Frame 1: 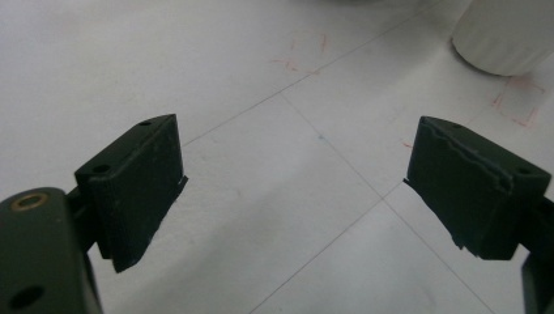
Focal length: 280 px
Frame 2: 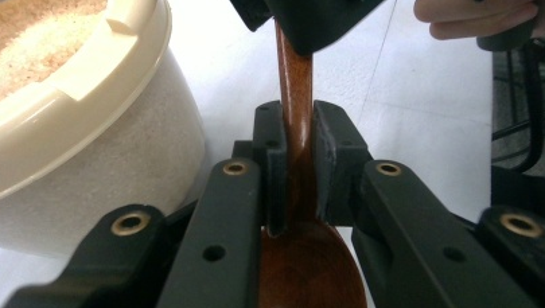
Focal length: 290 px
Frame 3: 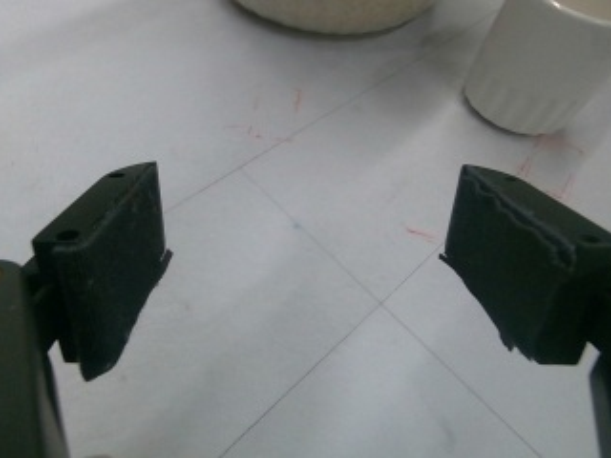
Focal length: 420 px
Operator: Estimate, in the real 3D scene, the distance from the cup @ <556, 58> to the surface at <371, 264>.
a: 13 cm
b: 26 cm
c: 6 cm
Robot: a
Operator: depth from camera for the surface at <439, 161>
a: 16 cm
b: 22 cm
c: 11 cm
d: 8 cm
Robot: b
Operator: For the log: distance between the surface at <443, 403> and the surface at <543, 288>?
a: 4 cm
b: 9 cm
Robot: b
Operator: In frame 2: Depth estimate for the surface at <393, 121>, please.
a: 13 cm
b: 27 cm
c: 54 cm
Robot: b
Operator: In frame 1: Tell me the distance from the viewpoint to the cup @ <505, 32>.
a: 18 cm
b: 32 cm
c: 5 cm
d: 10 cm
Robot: a
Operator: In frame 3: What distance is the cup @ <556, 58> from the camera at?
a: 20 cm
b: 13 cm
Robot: a
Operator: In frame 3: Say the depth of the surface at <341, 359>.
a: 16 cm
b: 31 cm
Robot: a
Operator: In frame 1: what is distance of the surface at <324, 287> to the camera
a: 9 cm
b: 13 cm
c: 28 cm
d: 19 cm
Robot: b
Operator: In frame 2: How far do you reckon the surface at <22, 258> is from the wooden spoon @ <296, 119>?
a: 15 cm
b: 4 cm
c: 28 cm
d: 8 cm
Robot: c
